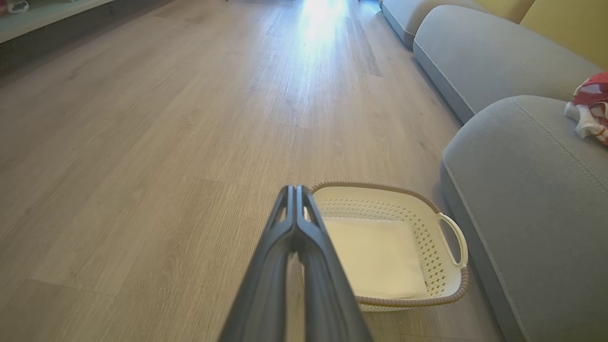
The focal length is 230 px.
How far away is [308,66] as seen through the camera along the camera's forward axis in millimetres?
1220

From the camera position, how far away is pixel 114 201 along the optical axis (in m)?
0.542

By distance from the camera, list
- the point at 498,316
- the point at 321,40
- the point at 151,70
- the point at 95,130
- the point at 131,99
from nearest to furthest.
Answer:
the point at 498,316 → the point at 95,130 → the point at 131,99 → the point at 151,70 → the point at 321,40

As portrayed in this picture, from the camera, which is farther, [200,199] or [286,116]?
[286,116]

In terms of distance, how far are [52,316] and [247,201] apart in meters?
0.409

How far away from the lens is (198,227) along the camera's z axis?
530 mm

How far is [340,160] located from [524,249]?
1.576ft

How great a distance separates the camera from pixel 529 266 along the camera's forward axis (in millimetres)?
368

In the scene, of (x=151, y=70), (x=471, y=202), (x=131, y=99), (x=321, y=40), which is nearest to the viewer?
(x=471, y=202)

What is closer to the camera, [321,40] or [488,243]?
[488,243]

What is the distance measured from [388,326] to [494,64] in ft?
3.135

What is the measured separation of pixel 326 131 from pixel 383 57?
983mm

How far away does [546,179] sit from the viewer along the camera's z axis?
0.383m

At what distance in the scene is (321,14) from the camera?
202.0 centimetres

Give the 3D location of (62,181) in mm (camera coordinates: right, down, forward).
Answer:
(-598, 43, 556)

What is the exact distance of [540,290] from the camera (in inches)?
13.48

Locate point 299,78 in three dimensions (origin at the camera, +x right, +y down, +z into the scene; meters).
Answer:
(-0.008, -0.416, 1.114)

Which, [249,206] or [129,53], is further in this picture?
[129,53]

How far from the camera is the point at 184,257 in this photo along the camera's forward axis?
1.576 ft

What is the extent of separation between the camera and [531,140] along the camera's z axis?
42.6cm

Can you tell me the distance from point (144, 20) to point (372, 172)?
160.8 centimetres

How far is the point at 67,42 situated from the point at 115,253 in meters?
1.220

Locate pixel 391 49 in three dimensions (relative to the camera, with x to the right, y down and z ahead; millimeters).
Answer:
(647, -825, 1640)
